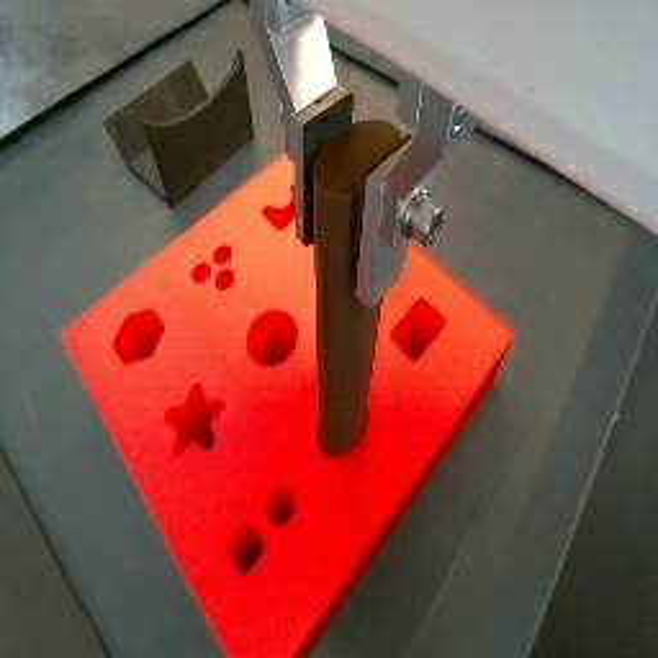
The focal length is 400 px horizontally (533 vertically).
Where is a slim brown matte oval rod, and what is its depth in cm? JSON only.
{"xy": [345, 327], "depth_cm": 15.9}
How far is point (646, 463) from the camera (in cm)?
24.3
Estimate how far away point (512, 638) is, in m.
0.24
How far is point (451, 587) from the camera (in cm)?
25.1
